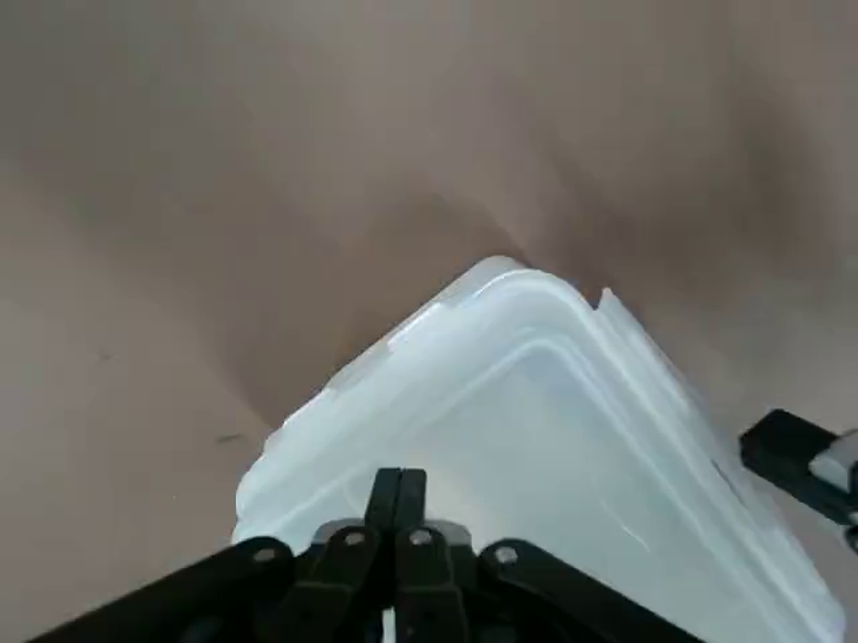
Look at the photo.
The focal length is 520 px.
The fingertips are 0.140 m off the tabletop.
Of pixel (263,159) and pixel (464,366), pixel (464,366) is higher.
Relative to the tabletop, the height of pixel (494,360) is 0.129 m.
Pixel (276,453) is 0.111 m above the tabletop.
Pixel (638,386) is 0.118 m above the tabletop.
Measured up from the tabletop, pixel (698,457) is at 0.114 m.
